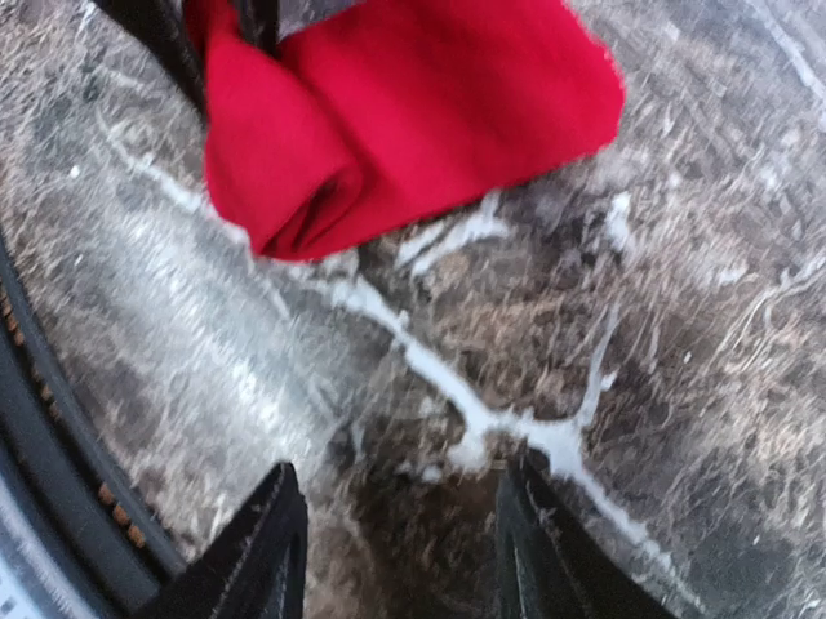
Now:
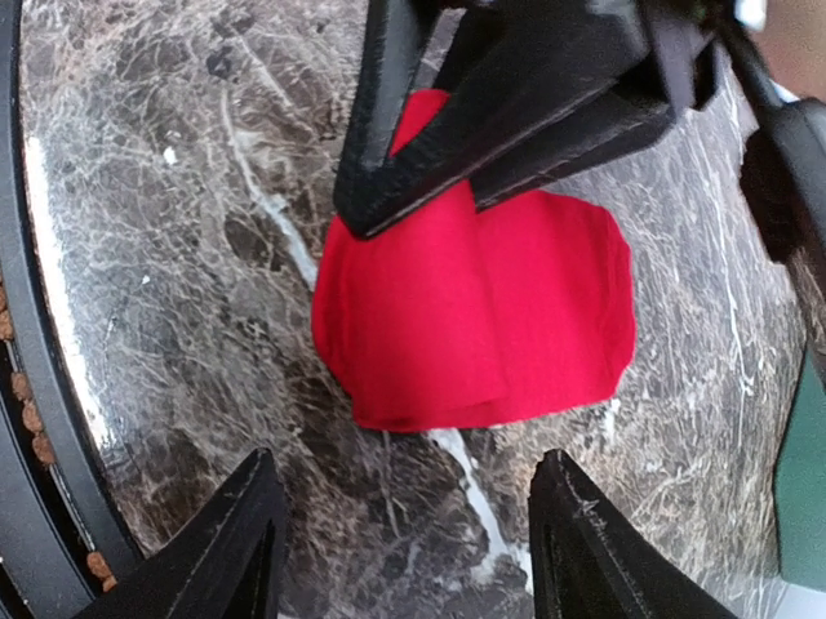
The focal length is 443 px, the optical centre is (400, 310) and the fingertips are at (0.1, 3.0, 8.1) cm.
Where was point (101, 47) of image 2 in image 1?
[23, 131]
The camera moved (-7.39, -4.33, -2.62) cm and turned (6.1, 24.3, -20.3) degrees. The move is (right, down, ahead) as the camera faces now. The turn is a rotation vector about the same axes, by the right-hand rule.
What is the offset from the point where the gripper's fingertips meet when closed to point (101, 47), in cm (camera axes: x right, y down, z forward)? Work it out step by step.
Same point in image 1: (23, 131)
Lens distortion: too large to triangulate
Estimated depth: about 9.3 cm
Right of the camera: about -8.8 cm
Down from the camera: about -7.8 cm
Offset = (right, down, depth) - fingertips = (-8.8, -7.8, 9.3) - (0.1, 3.0, 8.1) = (-8.9, -10.8, 1.2) cm
Between the fingers? no
